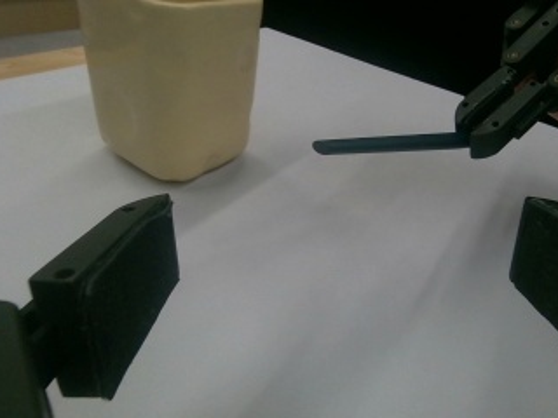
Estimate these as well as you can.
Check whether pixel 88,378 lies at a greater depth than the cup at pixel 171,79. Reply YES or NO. NO
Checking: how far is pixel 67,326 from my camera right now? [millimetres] 68 millimetres
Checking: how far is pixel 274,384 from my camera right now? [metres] 0.163 metres
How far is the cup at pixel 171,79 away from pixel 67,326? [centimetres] 16.8 centimetres
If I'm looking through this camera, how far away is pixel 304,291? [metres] 0.202 metres
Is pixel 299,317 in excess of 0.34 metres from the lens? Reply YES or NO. NO
